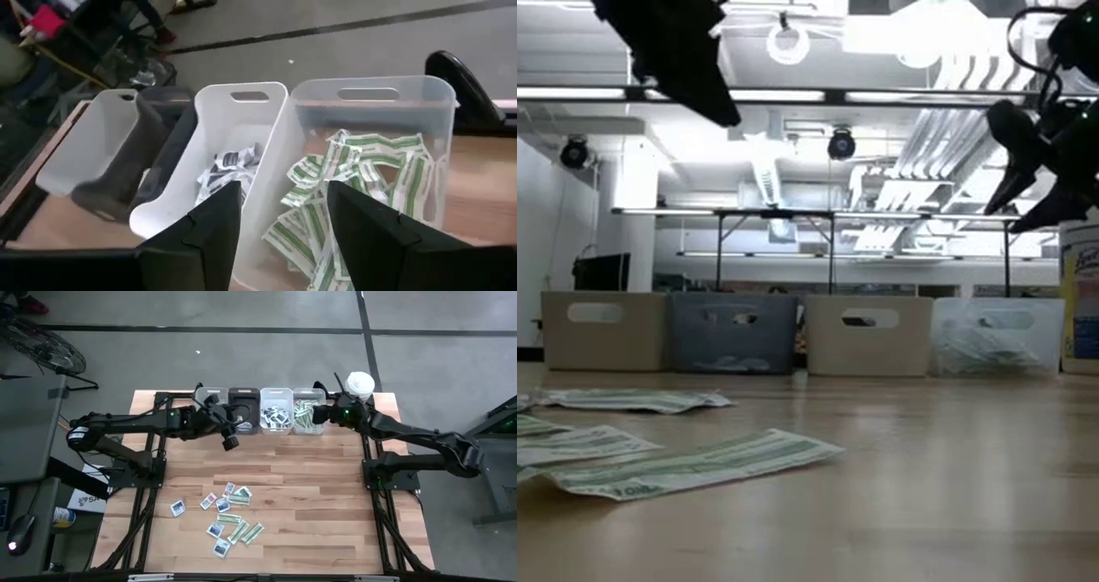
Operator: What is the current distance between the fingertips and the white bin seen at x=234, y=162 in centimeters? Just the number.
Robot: 22.5
